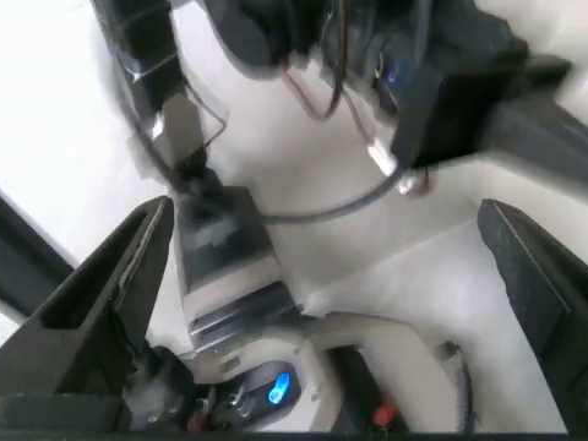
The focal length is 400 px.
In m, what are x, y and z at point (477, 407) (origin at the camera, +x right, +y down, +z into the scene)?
(0.340, 0.348, 0.745)

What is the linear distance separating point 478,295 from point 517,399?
227mm

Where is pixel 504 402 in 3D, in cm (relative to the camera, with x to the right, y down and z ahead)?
(38.3, 33.2, 73.0)

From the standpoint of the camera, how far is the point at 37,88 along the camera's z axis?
0.650 m

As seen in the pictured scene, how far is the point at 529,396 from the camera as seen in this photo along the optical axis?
2.370 ft

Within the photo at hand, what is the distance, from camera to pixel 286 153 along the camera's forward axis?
83.6 cm

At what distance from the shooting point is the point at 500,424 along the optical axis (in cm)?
71.4

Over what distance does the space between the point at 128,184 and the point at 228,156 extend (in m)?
0.200

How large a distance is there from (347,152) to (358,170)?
62 millimetres

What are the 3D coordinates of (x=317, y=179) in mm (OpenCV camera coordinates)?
(53, -91, 899)

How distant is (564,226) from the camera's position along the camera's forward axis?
0.751 metres

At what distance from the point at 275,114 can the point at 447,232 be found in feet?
1.821

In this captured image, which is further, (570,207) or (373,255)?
(373,255)

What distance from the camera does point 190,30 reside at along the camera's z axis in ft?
2.118

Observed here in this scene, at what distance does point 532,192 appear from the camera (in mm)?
800

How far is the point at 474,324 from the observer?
84.7cm

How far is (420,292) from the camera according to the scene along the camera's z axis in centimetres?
94.4

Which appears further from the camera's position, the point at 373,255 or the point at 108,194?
the point at 373,255

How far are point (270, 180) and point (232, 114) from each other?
0.557 feet

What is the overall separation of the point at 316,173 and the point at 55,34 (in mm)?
522
